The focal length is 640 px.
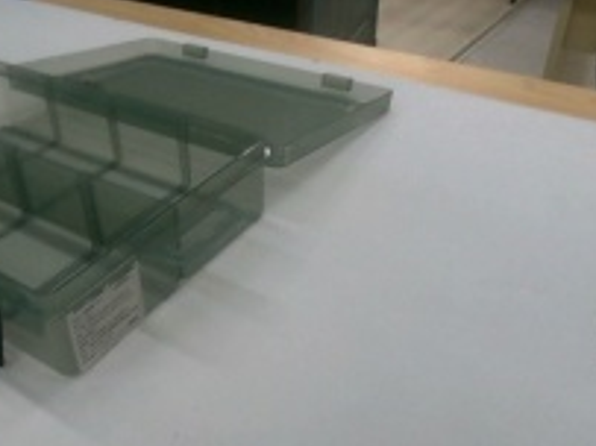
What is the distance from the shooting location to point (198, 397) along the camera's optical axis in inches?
8.56

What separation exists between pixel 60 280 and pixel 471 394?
165 mm

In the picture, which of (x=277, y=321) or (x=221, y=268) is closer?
(x=277, y=321)

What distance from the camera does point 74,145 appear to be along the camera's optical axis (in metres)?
0.361

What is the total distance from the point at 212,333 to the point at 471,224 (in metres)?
0.136

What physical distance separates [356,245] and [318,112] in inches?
5.17

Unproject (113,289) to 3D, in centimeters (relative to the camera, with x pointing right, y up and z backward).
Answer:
(-6.5, -2.3, -22.0)

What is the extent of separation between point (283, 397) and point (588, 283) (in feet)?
0.451

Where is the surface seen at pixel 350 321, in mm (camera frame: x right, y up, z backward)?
(20, -38, -250)

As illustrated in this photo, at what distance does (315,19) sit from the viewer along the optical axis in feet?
5.881

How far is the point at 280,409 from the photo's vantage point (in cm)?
21.4

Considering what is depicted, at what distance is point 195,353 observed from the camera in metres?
0.235

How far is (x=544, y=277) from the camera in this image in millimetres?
272

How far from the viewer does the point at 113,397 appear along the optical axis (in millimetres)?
217

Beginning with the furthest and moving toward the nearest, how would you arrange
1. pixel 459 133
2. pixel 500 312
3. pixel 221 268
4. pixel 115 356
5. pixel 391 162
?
1. pixel 459 133
2. pixel 391 162
3. pixel 221 268
4. pixel 500 312
5. pixel 115 356

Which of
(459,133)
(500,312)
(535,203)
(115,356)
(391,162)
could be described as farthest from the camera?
(459,133)

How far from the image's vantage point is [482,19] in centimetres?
287.2

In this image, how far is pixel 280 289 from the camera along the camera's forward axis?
0.266 m

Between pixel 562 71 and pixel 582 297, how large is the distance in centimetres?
141.9

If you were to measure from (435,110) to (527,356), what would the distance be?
0.212 metres

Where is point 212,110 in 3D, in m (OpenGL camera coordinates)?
(-0.054, 0.071, -0.401)

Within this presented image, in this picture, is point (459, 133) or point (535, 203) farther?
point (459, 133)
